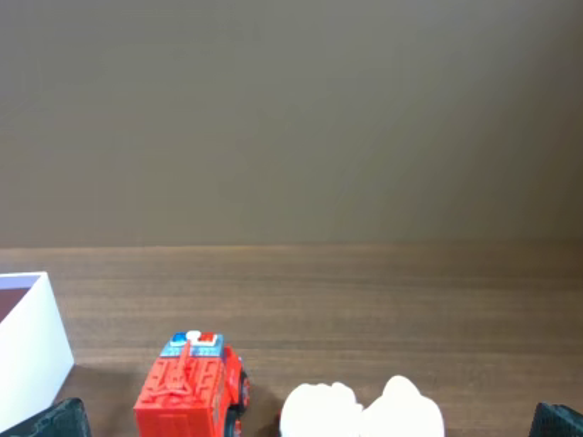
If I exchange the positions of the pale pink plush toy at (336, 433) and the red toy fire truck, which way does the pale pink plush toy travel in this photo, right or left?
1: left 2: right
1: left
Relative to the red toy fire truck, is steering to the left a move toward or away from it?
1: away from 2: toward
2: toward
